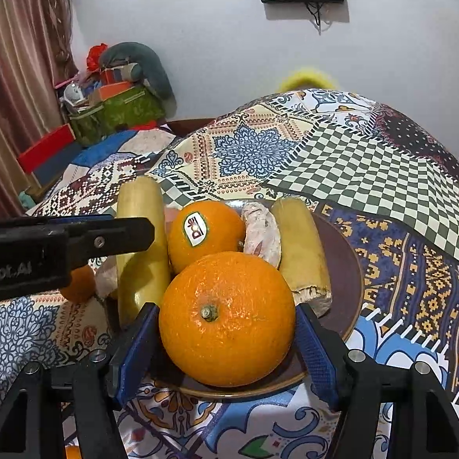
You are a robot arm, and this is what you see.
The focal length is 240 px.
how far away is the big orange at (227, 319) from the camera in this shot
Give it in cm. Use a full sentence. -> The z-distance from the camera to the big orange at (227, 319) is 9.2 centimeters.
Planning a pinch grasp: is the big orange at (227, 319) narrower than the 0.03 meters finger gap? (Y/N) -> N
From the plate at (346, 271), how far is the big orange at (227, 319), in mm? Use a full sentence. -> Taking depth into account, the plate at (346, 271) and the big orange at (227, 319) are 108 millimeters apart.
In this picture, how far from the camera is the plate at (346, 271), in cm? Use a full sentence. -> In camera coordinates, the plate at (346, 271) has a depth of 15.7 centimeters.
